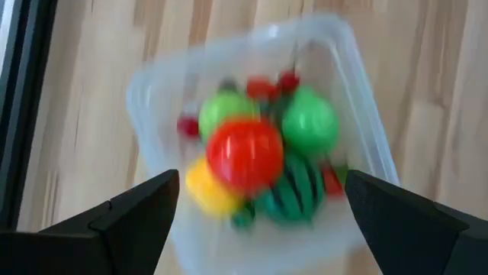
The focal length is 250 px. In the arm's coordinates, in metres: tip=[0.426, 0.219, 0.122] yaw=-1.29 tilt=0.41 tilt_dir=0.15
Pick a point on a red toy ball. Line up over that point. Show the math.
Red toy ball: pixel (245, 146)
Going straight down, the gripper lands at: (256, 172)
Error right in the image ≈ -0.007 m
Error up in the image ≈ 0.019 m
Image right, in the arm's axes = (cos(yaw), sin(yaw)) = (cos(-1.29), sin(-1.29)) = (0.277, -0.961)
Image up, in the arm's axes = (-sin(yaw), cos(yaw)) = (0.961, 0.277)
Move = error right × image right + error up × image up = -0.007 × (0.277, -0.961) + 0.019 × (0.961, 0.277) = (0.016, 0.012) m
Goal = tip + move = (0.426, 0.219) + (0.016, 0.012) = (0.442, 0.231) m
Distance to move = √(0.016² + 0.012²) = 0.02000 m
Lined up to begin with (within 0.02 m)? 0.02000 ≥ 0.02, so no
